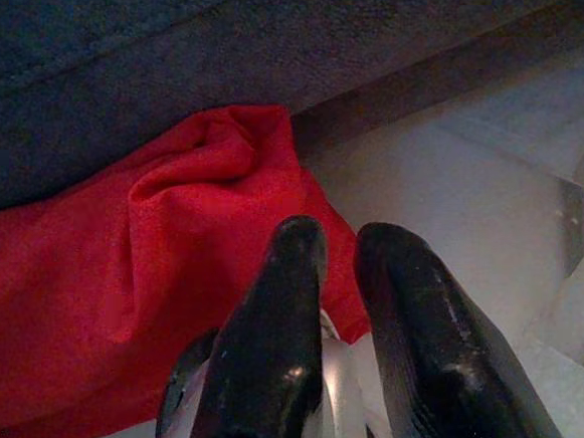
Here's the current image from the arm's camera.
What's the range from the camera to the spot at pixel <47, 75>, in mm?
158

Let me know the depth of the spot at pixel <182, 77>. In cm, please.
17.3

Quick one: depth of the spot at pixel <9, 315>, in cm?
21.0

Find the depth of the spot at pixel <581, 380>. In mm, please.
423

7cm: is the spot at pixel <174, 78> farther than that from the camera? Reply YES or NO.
YES

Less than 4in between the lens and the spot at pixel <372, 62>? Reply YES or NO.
NO

